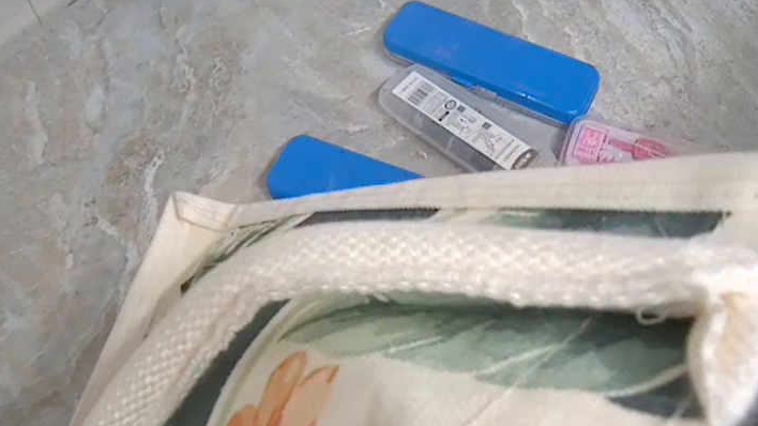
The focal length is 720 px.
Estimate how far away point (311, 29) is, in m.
0.550
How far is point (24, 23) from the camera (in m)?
0.550
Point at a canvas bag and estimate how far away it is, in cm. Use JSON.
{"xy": [348, 373], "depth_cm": 12.7}
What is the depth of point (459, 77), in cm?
52.0
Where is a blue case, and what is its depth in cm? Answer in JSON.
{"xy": [527, 73], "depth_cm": 51.5}
